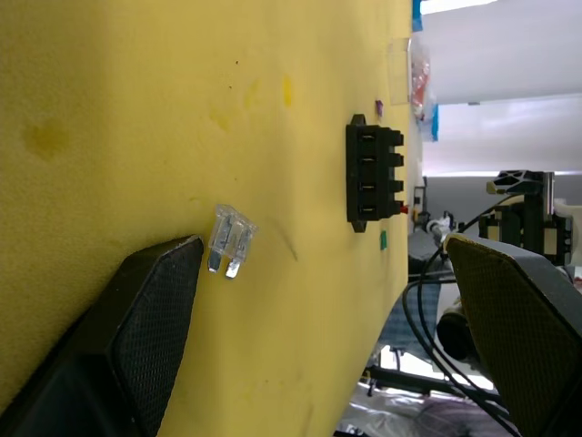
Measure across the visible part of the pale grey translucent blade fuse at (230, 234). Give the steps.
Real size ~ 2.0 cm
Endpoints: (216, 272), (239, 212)
Apparent size = sqrt((239 - 216)**2 + (272 - 212)**2) = 64 px
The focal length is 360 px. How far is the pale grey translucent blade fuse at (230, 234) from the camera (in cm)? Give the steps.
Depth = focal length * real size / apparent size = 360 * 2.0 / 64 = 11.2 cm
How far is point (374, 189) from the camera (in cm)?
23.7
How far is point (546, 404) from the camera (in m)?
0.061
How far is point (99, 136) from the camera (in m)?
0.069
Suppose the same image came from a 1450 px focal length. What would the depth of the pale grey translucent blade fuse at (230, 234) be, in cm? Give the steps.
Depth = focal length * real size / apparent size = 1450 * 2.0 / 64 = 45.3 cm
